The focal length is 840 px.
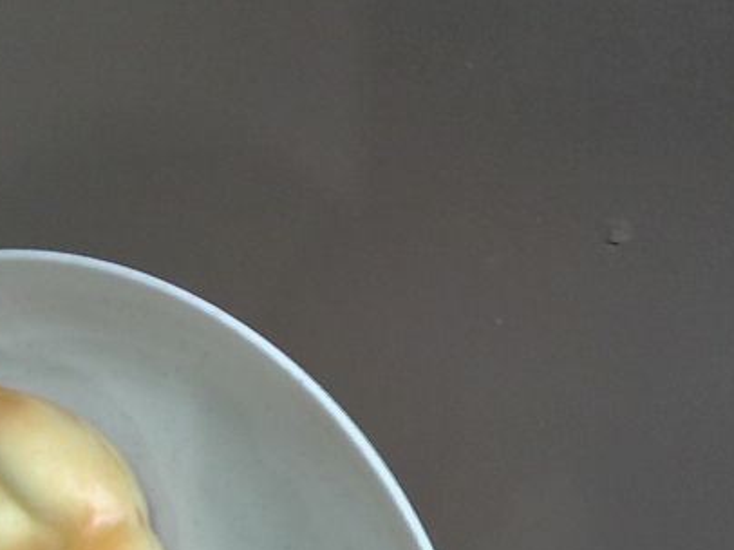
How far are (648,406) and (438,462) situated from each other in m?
0.06

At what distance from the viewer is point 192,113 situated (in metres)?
0.25

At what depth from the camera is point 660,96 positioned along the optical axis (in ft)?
0.70

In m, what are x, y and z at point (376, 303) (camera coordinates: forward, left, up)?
(0.234, -0.003, -0.008)

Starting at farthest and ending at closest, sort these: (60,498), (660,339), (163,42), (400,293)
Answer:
(163,42), (400,293), (660,339), (60,498)

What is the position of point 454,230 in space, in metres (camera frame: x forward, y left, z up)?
(0.228, -0.024, 0.012)

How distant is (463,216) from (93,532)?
0.12 metres

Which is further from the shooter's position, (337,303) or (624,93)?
(337,303)

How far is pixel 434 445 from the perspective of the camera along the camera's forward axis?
8.87 inches

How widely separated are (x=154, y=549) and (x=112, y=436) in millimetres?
27

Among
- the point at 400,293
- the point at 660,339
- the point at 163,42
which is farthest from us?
the point at 163,42

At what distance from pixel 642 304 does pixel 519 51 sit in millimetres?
74

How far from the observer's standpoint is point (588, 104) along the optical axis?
0.718 feet

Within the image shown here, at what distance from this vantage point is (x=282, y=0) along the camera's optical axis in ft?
0.81

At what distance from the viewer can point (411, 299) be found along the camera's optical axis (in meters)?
0.23

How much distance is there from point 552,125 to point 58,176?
0.15 metres

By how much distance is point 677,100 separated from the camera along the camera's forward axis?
0.21 m

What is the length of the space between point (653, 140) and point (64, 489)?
0.16 meters

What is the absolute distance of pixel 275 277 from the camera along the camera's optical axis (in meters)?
0.24

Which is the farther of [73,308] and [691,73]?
[691,73]

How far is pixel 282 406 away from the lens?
0.18 meters

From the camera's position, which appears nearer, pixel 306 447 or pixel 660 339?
pixel 306 447

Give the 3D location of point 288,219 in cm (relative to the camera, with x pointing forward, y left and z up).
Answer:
(24.3, 2.2, 1.6)
